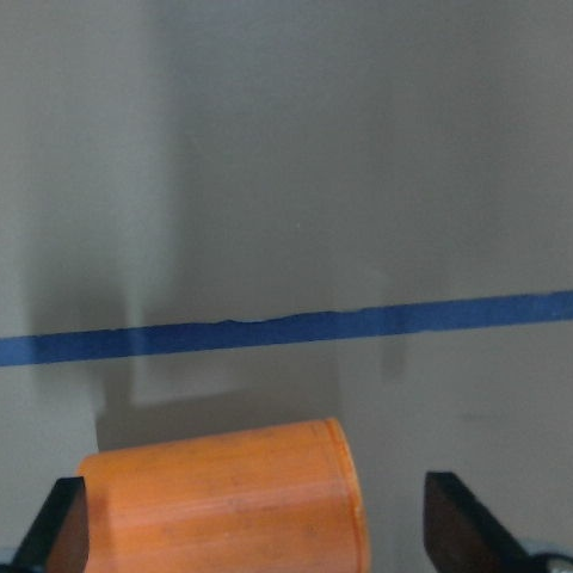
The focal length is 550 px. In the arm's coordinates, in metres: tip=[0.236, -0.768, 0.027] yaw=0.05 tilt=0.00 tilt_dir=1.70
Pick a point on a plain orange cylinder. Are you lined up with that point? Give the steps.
Plain orange cylinder: pixel (264, 500)
Where the gripper would land: (250, 487)
Gap right in the image ~ 0.004 m
Gap up in the image ~ -0.001 m
Image right, in the arm's axes = (cos(yaw), sin(yaw)) = (cos(0.05), sin(0.05)) = (0.999, 0.050)
Image up, in the arm's axes = (-sin(yaw), cos(yaw)) = (-0.050, 0.999)
Move = gap right * image right + gap up * image up = 0.004 * (0.999, 0.050) + (-0.001) * (-0.050, 0.999) = (0.004, -0.001) m
Target = tip + move = (0.236, -0.768) + (0.004, -0.001) = (0.240, -0.769) m
Length of the move = sqrt(0.004**2 + (-0.001)**2) = 0.004 m
Lined up (within 0.02 m)? 0.004 < 0.02, so yes
